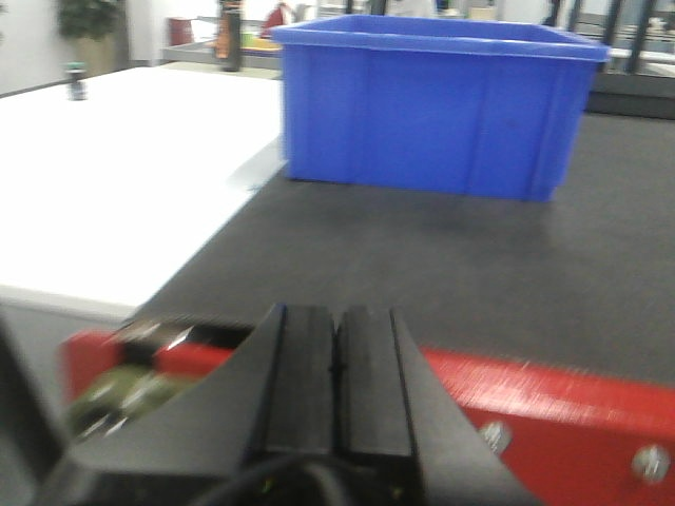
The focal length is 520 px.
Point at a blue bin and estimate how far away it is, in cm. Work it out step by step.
Position in the image: (458, 105)
Endpoints: (284, 91), (579, 116)
Span in pixels = √((579 - 284)² + (116 - 91)²) = 296 px
Real span ≈ 32.4 cm
Distance from the camera = focal length · real span / span in pixels = 520 · 32.4 / 296 = 56.9 cm
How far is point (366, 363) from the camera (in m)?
0.100
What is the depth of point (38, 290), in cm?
47.9
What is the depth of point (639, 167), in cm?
74.9
